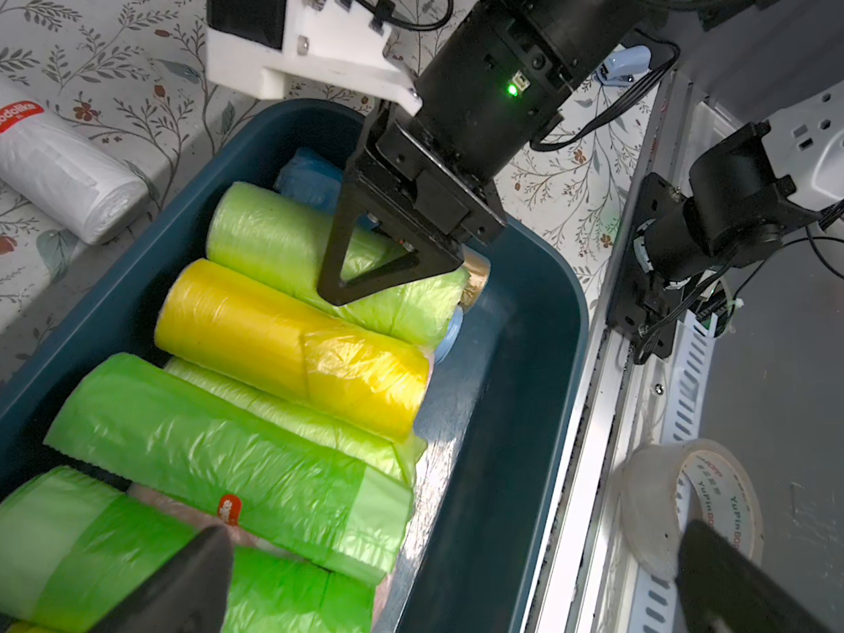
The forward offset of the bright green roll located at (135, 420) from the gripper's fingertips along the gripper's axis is 77 millimeters.
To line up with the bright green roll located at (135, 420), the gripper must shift left.
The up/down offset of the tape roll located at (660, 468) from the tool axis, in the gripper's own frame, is 175 millimeters down.
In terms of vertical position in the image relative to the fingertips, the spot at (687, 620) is further down.
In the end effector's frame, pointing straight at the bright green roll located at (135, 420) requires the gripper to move down.
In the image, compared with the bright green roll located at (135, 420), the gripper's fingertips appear lower.
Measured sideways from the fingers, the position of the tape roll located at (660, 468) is 156 millimeters right.
